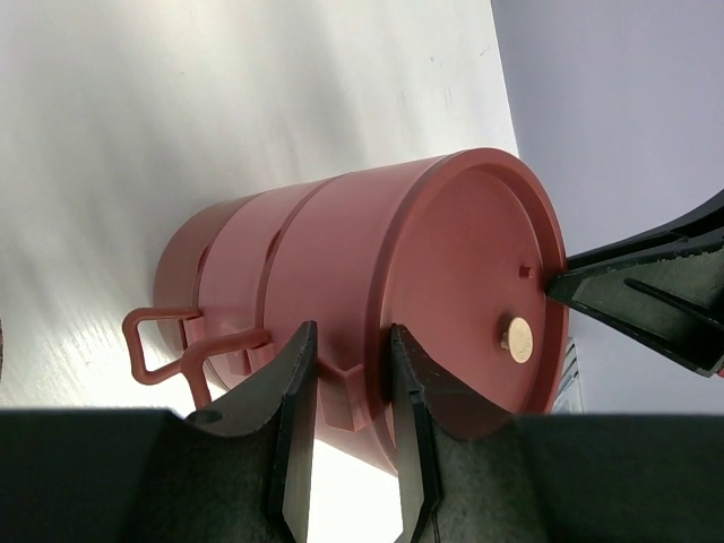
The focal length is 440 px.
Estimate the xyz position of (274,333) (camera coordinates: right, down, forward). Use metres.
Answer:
(-0.033, 0.021, 0.162)

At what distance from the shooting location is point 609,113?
0.622 metres

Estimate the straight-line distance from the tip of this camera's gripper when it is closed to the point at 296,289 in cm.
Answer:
2.6

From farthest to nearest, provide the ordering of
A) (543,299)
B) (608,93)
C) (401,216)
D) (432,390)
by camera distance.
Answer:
(608,93) → (543,299) → (401,216) → (432,390)

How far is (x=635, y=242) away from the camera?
0.226m

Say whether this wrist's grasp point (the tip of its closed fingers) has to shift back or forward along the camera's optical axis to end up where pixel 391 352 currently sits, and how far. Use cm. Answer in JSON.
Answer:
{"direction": "back", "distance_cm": 2.1}

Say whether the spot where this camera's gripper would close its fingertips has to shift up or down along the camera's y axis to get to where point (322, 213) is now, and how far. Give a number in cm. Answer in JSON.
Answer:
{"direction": "up", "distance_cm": 4.3}

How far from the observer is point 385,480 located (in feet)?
1.582

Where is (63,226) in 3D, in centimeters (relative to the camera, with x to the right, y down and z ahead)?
(-18.7, -3.1, 27.3)

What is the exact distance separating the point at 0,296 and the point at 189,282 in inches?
4.49

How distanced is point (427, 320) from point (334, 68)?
1.083ft

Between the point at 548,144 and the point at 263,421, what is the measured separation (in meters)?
0.738

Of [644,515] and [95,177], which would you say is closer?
[644,515]

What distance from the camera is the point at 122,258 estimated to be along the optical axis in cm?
29.6

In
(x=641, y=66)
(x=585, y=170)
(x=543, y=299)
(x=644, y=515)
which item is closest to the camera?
(x=644, y=515)

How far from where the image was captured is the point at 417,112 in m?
0.496

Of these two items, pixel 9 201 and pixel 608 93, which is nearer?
pixel 9 201

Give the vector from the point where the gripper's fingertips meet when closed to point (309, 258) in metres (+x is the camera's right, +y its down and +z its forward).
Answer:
(-0.017, -0.025, 0.006)

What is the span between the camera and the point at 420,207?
5.76 inches

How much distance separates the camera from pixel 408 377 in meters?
0.096

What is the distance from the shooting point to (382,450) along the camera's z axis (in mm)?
134

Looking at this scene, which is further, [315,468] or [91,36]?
[315,468]

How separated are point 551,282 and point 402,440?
15.6 centimetres

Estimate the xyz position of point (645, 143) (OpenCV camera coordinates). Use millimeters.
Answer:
(391, -184, 606)

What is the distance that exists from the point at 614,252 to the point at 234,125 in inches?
11.16

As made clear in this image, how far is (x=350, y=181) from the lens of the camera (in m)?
0.179

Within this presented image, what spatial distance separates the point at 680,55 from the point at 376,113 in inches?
15.99
